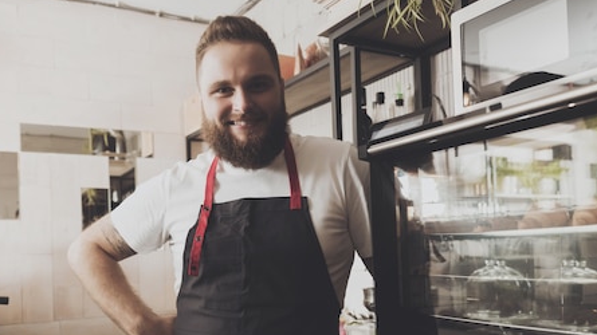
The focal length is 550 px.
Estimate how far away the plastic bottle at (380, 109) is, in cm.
211.4
